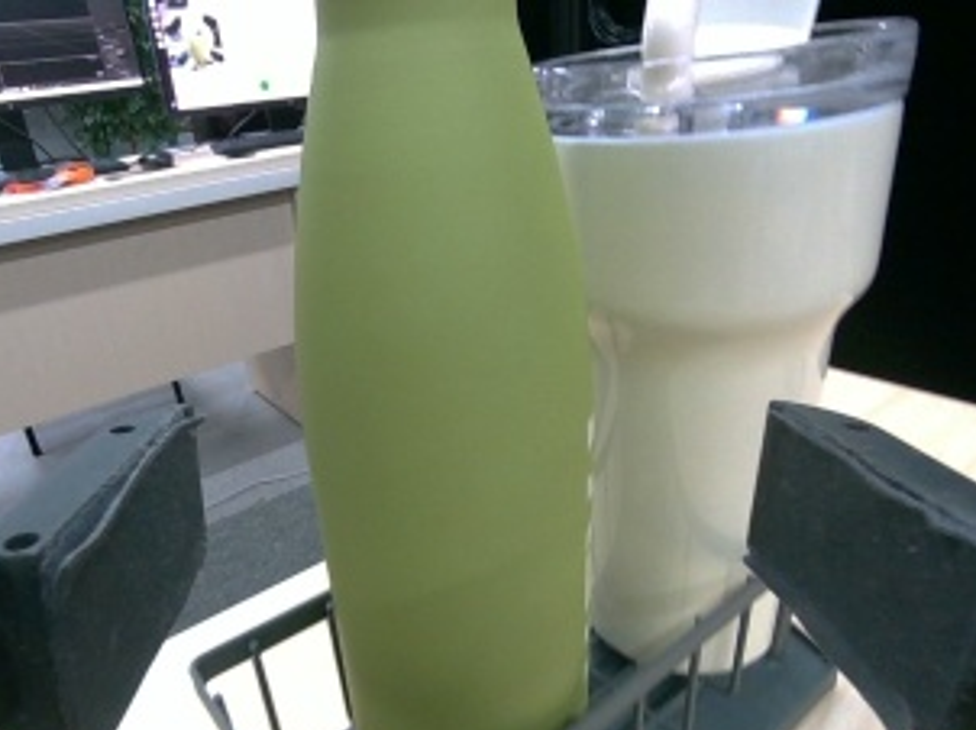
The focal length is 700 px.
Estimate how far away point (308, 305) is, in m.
0.138
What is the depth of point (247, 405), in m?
2.139
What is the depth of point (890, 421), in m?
0.488
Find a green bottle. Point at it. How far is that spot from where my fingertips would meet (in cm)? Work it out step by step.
Where the fingertips would meet: pixel (479, 434), depth ≈ 11.4 cm
Green bottle: pixel (441, 302), depth ≈ 12.5 cm
Ahead = object depth - fingertip depth = 12.5 - 11.4 = 1.1 cm
Right of the fingertips ≈ -0.6 cm
Down from the fingertips ≈ -2.3 cm
Straight-line distance = √(ahead² + right² + down²) = √(1.1² + (-0.6)² + (-2.3)²) = 2.6 cm
